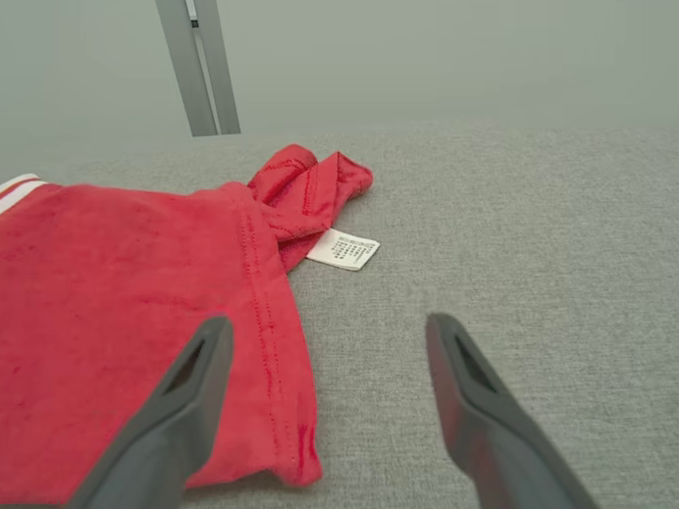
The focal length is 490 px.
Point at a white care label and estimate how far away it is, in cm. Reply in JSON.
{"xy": [343, 251], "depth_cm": 25.6}
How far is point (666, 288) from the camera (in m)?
0.221
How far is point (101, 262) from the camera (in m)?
0.194
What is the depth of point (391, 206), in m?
0.292
